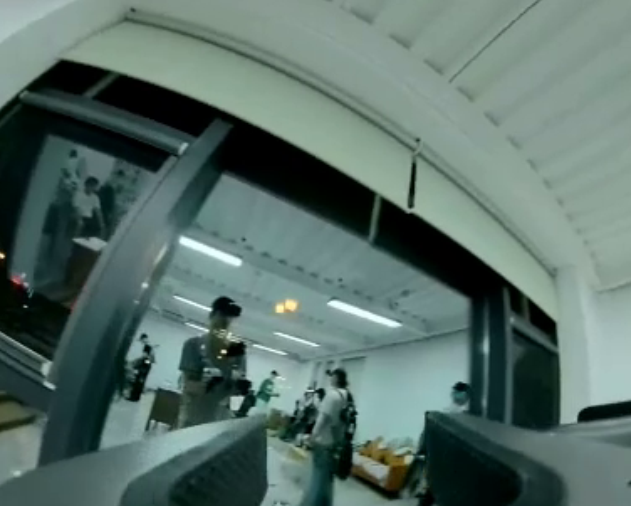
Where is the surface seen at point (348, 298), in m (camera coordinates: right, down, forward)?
(0.485, 0.674, 3.693)

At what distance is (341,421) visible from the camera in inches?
91.05

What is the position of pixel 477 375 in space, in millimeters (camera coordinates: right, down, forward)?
(891, 658, 1118)

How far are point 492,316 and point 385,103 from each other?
1.303 meters

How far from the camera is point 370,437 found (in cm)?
417.3

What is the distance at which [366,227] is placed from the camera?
4.309ft

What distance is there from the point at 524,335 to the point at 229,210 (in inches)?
114.67

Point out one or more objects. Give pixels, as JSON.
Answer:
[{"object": "window glass", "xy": [141, 365]}]

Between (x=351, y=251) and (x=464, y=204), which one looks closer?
(x=464, y=204)

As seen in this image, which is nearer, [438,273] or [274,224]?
[438,273]

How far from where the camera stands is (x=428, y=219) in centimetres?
106.6

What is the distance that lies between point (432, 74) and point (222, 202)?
223.3cm

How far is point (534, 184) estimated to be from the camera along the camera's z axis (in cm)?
137.2

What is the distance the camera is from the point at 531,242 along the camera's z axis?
1.536 meters

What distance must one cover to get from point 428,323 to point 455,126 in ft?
11.896

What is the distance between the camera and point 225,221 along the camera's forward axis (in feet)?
9.712

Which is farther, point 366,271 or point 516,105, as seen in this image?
point 366,271

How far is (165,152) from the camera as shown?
0.777m
